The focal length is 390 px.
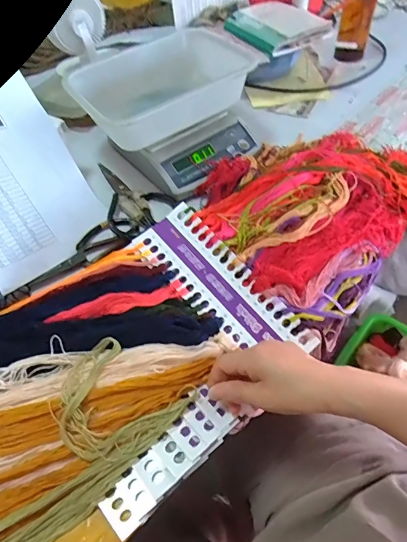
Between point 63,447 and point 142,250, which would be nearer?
point 63,447

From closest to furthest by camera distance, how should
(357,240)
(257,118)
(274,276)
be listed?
(274,276), (357,240), (257,118)

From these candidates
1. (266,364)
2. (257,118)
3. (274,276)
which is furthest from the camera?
(257,118)

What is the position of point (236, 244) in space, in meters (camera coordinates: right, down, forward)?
(0.043, -0.034, 0.503)

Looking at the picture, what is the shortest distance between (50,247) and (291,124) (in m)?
0.491

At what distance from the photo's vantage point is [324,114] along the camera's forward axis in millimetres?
746

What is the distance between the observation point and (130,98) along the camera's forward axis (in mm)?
680

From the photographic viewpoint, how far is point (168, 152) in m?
0.633

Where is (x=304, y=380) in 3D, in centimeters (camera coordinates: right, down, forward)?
(9.3, 10.1, 35.6)

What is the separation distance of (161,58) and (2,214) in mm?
391

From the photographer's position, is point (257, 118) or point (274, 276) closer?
point (274, 276)

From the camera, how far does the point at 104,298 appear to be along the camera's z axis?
0.451 m

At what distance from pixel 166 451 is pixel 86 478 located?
0.081 metres

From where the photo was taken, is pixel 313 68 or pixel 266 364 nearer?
pixel 266 364

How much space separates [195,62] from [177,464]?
657 millimetres

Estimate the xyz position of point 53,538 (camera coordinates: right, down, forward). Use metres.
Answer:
(-0.142, 0.253, 0.366)

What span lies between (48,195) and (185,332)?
320 millimetres

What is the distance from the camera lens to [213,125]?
675mm

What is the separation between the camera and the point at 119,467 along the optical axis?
0.382 metres

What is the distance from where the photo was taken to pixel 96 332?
418 millimetres

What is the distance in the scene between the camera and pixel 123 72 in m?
0.657

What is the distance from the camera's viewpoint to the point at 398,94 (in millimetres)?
763

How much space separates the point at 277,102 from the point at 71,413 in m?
0.686
